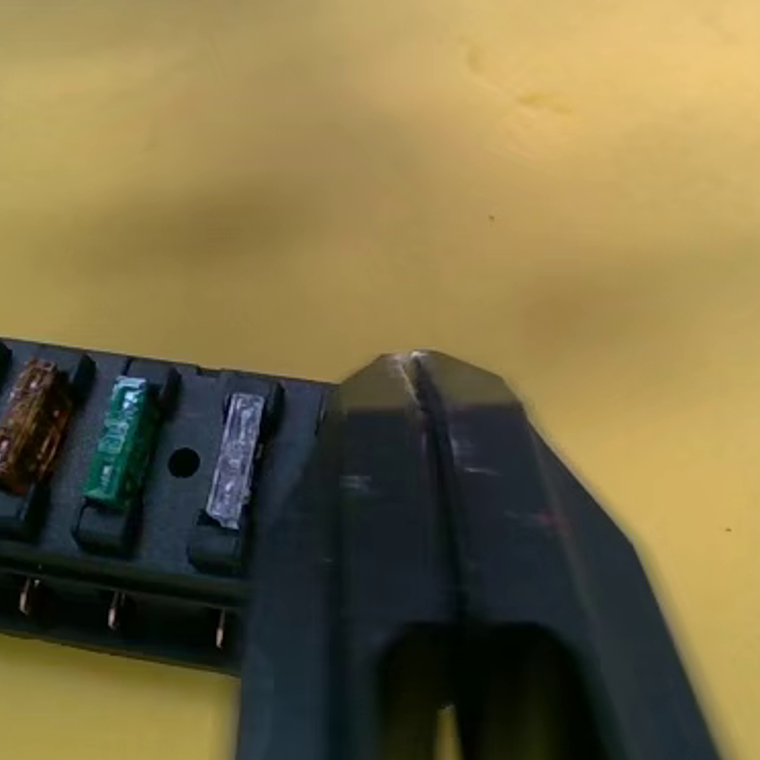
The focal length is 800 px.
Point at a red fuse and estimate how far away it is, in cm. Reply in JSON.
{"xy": [23, 444], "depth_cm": 11.9}
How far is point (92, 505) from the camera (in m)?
0.12
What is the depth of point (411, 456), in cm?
7.1
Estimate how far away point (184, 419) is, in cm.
12.6
